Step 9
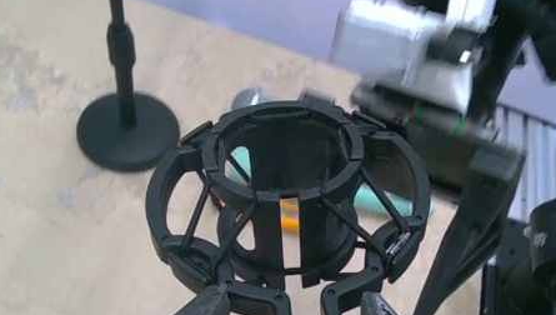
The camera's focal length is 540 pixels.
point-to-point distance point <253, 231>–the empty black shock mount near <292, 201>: 1.8 centimeters.
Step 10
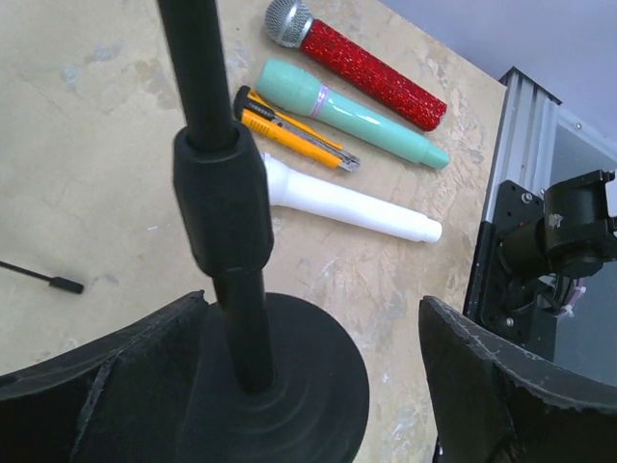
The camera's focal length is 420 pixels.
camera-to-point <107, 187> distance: 36.7 centimeters.
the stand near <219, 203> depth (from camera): 10.6 centimeters.
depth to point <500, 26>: 56.0 centimeters.
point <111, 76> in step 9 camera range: 67.8 centimeters.
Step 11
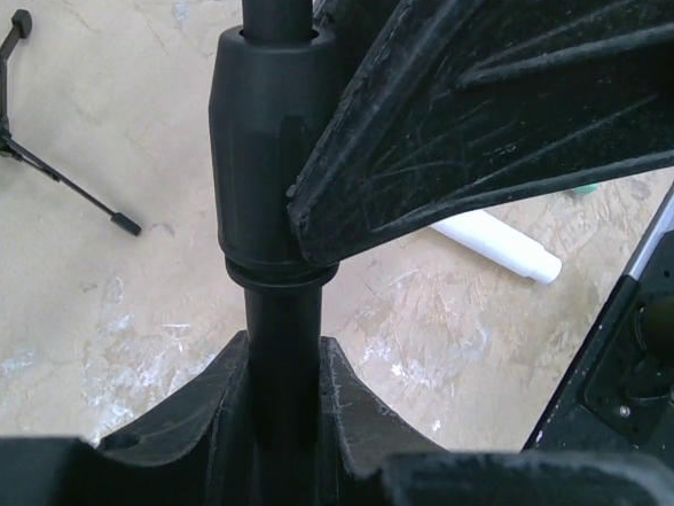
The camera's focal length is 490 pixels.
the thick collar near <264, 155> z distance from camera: 7.8 centimeters.
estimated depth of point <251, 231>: 8.6 centimeters.
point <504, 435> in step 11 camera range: 40.3 centimeters.
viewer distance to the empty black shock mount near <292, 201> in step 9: 16.4 centimeters.
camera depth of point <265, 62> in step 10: 41.9 centimeters.
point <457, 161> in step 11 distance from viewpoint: 8.2 centimeters.
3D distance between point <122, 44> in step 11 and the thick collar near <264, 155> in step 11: 39.3 centimeters.
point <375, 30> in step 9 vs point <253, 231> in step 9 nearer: Point <253, 231> in step 9.
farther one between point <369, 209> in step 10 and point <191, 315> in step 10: Point <369, 209> in step 10.
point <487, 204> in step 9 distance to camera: 26.0 centimeters.
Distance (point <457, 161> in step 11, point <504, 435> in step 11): 37.9 centimeters.
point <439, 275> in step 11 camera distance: 42.1 centimeters.
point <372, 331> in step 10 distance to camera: 40.5 centimeters.
